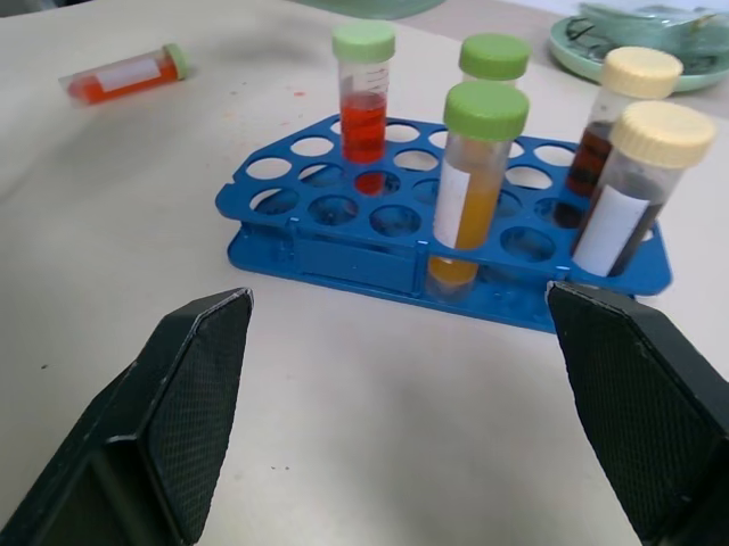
Input: Tell me how wide the white label seen at [616, 215] is. Measure in centimeters. Tell me briefly.
Output: The real width of the white label seen at [616, 215] is roughly 1.7 cm.
